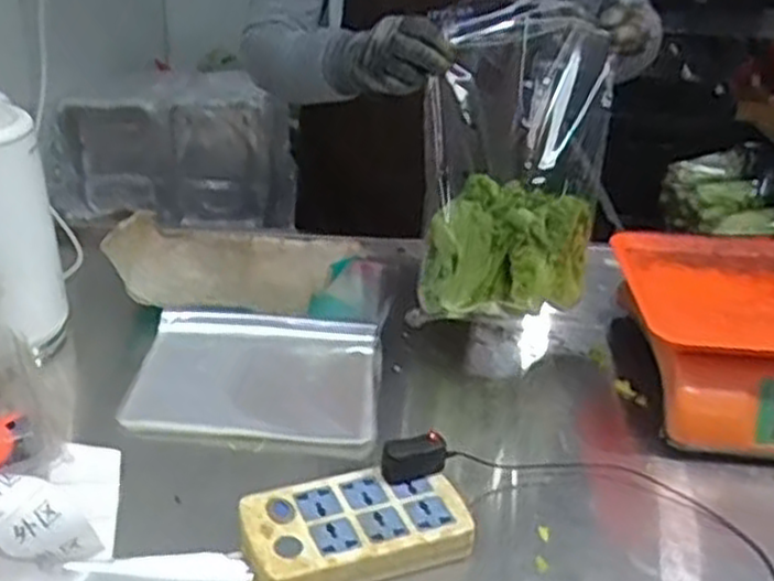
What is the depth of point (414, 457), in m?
0.729
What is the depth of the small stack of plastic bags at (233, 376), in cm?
91.2
